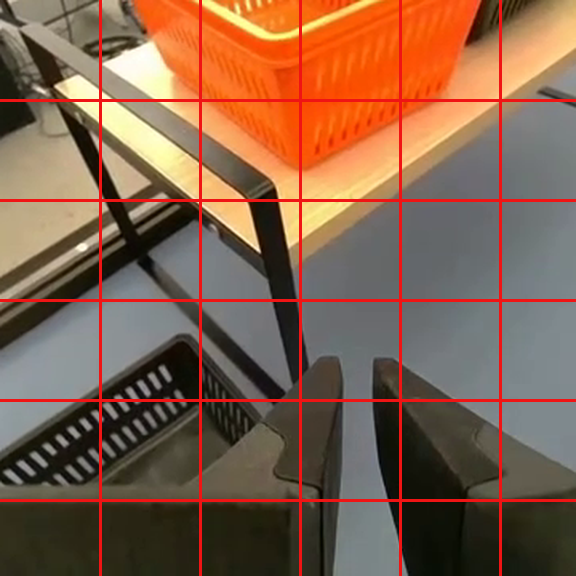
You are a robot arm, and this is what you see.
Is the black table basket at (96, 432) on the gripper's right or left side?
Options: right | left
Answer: left
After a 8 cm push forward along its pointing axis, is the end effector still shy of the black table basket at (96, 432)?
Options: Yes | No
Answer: Yes
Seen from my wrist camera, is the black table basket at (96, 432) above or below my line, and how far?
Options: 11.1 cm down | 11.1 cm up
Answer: 11.1 cm down
